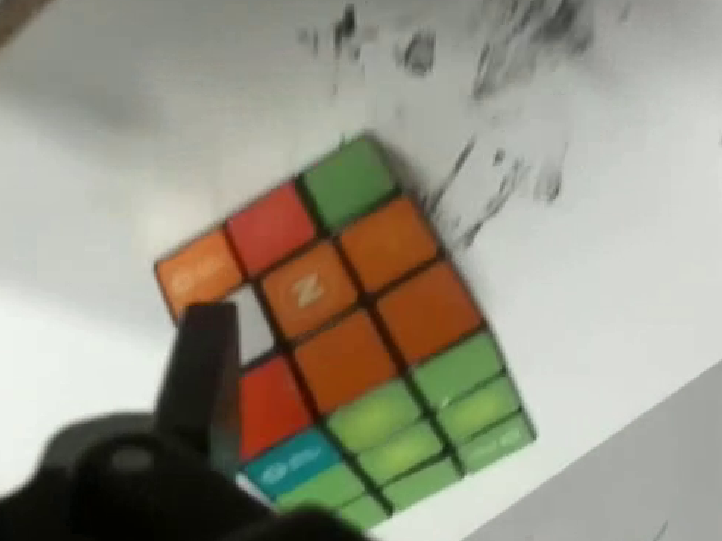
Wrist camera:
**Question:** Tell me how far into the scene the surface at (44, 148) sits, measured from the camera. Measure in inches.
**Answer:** 8.5 inches

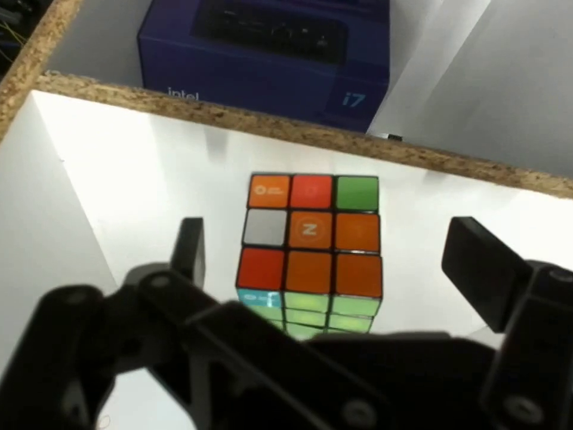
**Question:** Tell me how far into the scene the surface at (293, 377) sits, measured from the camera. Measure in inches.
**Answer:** 3.0 inches

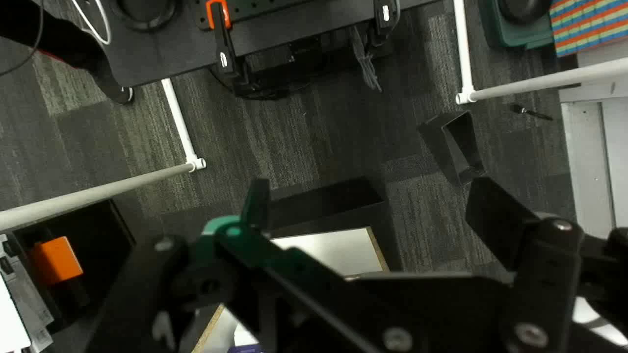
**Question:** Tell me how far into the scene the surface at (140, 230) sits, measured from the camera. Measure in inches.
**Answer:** 61.4 inches

